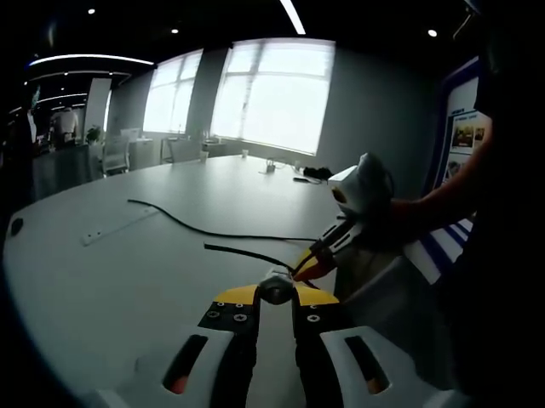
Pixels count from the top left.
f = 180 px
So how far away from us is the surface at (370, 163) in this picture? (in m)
Around 0.20 meters.
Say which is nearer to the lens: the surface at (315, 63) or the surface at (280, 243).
The surface at (280, 243).
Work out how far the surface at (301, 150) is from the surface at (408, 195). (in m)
Around 1.66 meters.
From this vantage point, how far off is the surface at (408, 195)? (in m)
Around 1.95 meters.
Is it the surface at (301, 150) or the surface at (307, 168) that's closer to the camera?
The surface at (307, 168).
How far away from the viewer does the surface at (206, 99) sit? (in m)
Around 2.80 meters.
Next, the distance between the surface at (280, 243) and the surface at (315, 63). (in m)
Around 2.75 meters.
